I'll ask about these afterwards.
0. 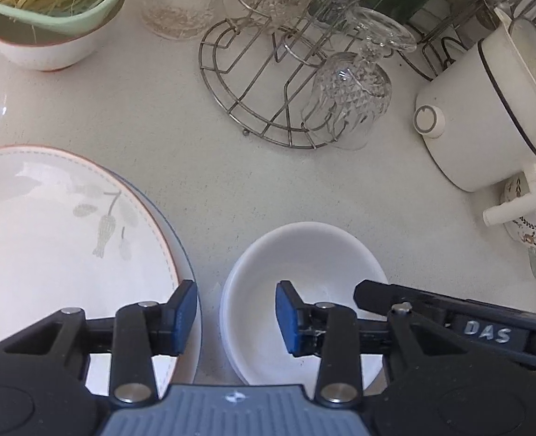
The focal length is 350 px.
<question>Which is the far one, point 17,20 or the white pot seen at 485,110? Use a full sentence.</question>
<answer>Depth comparison of point 17,20 and the white pot seen at 485,110: the farther is the white pot seen at 485,110.</answer>
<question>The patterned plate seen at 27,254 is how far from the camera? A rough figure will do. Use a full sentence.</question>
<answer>The depth at the patterned plate seen at 27,254 is 19 centimeters.</answer>
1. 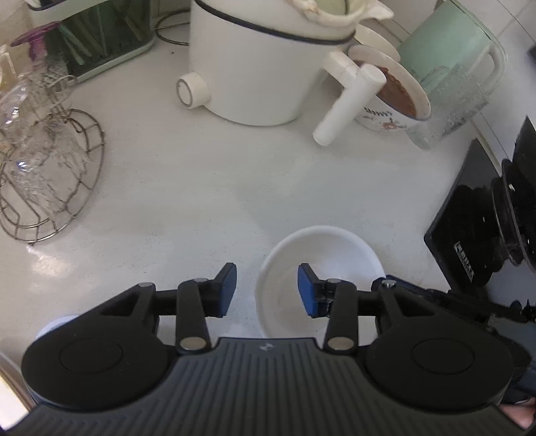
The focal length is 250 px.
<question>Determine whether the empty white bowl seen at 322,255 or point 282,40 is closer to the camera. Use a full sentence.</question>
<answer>Of the two, the empty white bowl seen at 322,255 and point 282,40, the one nearest the camera is point 282,40.</answer>
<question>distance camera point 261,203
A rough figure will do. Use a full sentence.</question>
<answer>Relative to the camera, point 261,203 sits at a depth of 26 centimeters.</answer>
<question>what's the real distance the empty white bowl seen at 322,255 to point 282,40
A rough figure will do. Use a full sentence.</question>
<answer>The distance from the empty white bowl seen at 322,255 to point 282,40 is 18 centimeters.</answer>
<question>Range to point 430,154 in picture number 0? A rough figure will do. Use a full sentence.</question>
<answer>As far as I can tell, point 430,154 in picture number 0 is 42 centimeters from the camera.</answer>
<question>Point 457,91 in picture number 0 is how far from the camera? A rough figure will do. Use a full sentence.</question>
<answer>Point 457,91 in picture number 0 is at a depth of 36 centimeters.</answer>
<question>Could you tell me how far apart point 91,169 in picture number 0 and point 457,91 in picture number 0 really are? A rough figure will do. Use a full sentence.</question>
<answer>Point 91,169 in picture number 0 and point 457,91 in picture number 0 are 40 centimeters apart.</answer>
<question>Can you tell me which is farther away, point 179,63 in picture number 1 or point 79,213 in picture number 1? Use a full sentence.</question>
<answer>Comparing point 179,63 in picture number 1 with point 79,213 in picture number 1, the object at greater depth is point 179,63 in picture number 1.</answer>
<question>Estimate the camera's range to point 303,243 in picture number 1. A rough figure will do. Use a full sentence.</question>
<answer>Measured from the camera, point 303,243 in picture number 1 is 20 centimeters away.</answer>
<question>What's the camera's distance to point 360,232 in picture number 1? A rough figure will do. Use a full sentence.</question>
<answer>From the lens, point 360,232 in picture number 1 is about 28 centimeters away.</answer>
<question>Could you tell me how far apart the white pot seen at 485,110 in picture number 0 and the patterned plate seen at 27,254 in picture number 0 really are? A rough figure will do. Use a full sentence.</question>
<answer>Taking depth into account, the white pot seen at 485,110 in picture number 0 and the patterned plate seen at 27,254 in picture number 0 are 45 centimeters apart.</answer>
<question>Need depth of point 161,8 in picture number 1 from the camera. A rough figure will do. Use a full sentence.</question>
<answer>Point 161,8 in picture number 1 lies at roughly 31 centimeters from the camera.</answer>
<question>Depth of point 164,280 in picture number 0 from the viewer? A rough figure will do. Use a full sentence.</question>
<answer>Relative to the camera, point 164,280 in picture number 0 sits at a depth of 19 centimeters.</answer>
